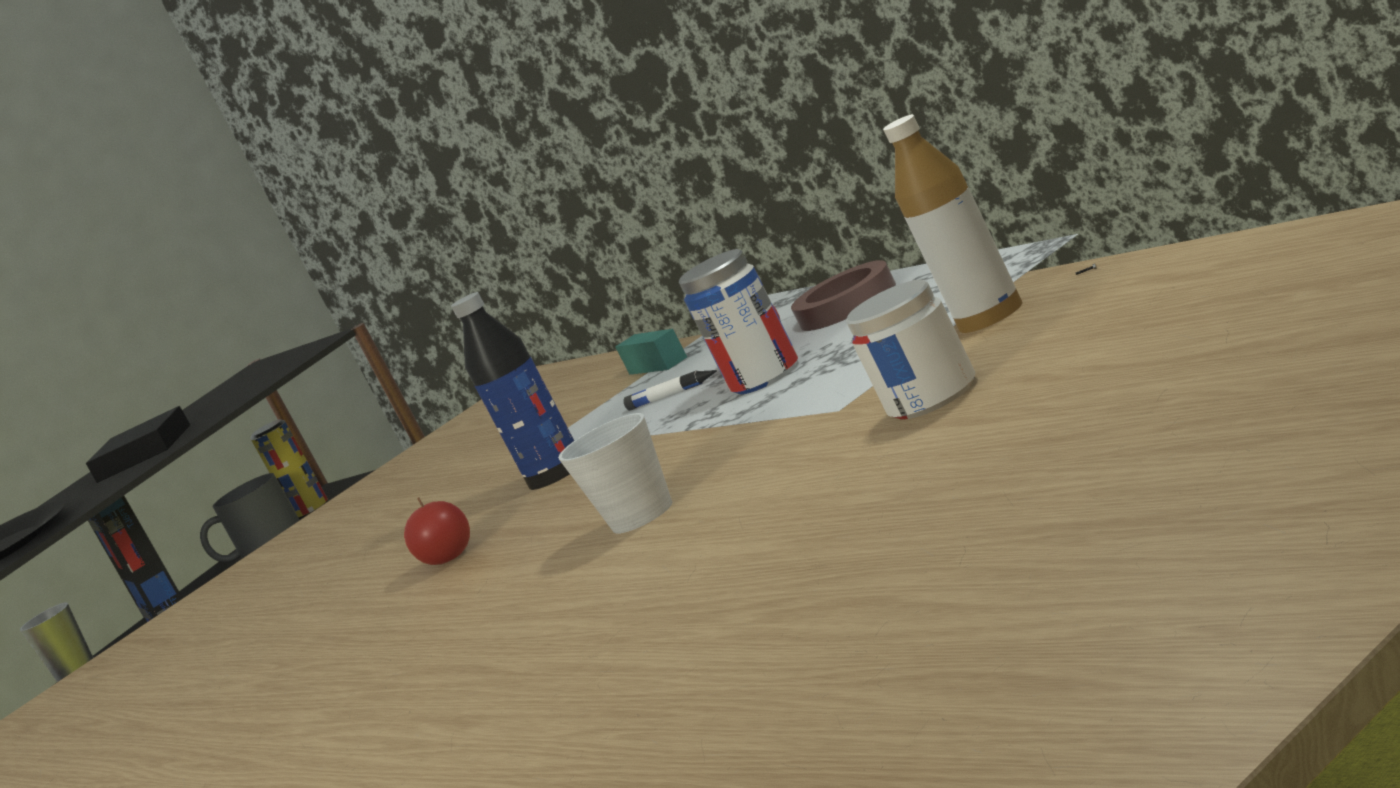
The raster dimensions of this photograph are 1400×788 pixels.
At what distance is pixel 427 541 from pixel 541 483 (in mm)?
170

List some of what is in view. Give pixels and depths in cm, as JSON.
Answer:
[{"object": "block", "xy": [651, 351], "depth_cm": 278.6}, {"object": "jar", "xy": [910, 350], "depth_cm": 213.4}]

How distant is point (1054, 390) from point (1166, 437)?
9.35 inches

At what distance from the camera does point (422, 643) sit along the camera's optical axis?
7.322 ft

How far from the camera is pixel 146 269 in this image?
604.8 centimetres

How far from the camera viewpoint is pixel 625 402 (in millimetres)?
2675

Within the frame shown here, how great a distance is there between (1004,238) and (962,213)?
2931mm

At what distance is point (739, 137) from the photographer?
5.456 m

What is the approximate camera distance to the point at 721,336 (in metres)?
2.489

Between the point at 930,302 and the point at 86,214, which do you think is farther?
the point at 86,214

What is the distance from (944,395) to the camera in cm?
214.5

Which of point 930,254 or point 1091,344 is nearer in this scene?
point 1091,344

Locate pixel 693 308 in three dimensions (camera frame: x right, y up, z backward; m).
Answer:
(-0.006, 0.084, -2.495)

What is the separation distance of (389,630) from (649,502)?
0.278 metres

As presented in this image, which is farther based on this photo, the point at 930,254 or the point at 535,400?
the point at 535,400

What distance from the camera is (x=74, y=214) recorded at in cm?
593.1

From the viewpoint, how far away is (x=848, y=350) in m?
2.483

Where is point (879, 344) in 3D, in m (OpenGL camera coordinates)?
(0.150, 0.041, -2.138)
